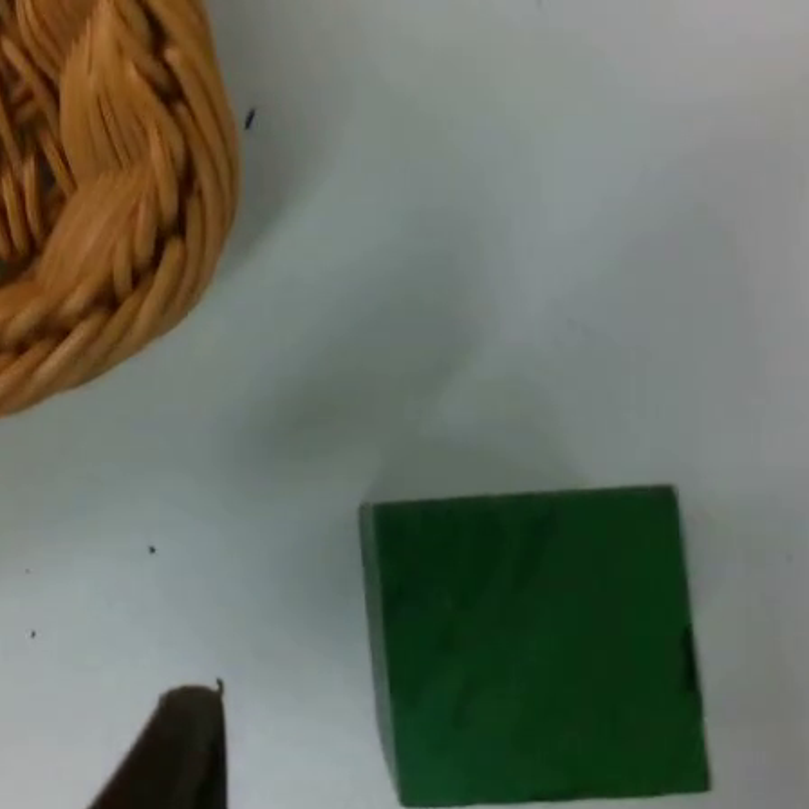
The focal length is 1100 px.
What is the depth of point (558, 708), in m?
0.175
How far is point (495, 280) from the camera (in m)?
0.230
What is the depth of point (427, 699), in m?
0.176
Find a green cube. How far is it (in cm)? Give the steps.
Pixel: (531, 640)
Endpoints: (522, 493), (546, 801)
Size in pixels = √((546 − 522)² + (801 − 493)²) = 309 px
Physical size ≈ 4.8 cm
Depth = focal length × physical size / size in pixels = 1100 × 4.8 / 309 = 17.1 cm
